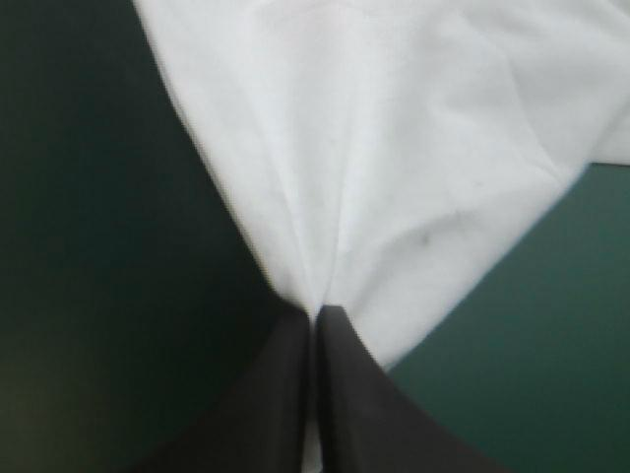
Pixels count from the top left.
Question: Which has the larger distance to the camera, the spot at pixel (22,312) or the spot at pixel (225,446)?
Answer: the spot at pixel (22,312)

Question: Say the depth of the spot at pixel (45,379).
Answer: around 17.9 centimetres

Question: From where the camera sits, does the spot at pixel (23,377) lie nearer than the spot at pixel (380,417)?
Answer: no

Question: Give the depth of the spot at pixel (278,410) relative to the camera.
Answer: around 7.4 centimetres

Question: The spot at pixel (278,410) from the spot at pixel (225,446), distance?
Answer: around 1.2 centimetres

